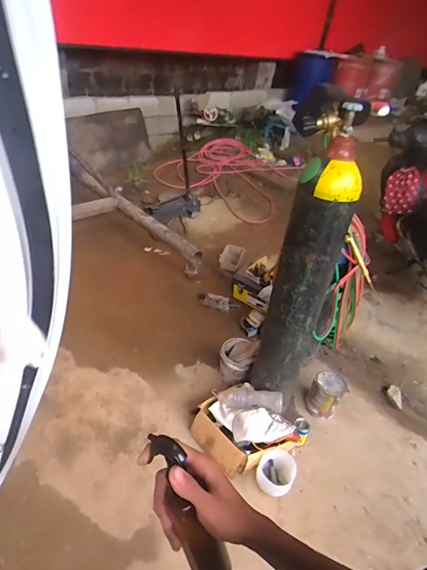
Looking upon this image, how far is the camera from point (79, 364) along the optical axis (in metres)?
2.243

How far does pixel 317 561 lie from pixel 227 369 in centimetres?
159.7

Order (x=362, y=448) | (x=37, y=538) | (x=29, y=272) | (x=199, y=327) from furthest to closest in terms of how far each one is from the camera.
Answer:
1. (x=199, y=327)
2. (x=362, y=448)
3. (x=37, y=538)
4. (x=29, y=272)

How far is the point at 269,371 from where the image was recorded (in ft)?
5.447

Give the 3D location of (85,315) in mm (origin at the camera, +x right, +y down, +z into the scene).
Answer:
(-855, 201, 2461)

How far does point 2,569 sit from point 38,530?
147mm

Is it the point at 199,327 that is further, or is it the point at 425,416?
the point at 199,327

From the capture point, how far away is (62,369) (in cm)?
221.3

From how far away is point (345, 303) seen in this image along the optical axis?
1710mm

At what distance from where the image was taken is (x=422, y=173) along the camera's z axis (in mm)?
1862

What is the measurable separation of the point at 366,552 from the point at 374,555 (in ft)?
0.092

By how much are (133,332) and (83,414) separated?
638mm

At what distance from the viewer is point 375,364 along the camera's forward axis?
1.992 m

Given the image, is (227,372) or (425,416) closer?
(425,416)

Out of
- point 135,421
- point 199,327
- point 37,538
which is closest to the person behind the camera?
point 37,538

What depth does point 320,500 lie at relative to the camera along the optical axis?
1455 mm

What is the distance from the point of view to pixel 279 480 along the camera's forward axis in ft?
5.096

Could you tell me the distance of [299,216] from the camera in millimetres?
1249

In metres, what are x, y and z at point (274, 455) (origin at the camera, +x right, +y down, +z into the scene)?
(0.260, 0.726, 1.573)

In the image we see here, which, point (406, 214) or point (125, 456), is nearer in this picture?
point (125, 456)

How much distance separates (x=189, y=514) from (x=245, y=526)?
0.062 metres

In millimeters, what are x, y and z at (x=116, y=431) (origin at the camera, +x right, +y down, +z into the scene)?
(-466, 704, 1768)

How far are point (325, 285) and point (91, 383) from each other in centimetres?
141.9
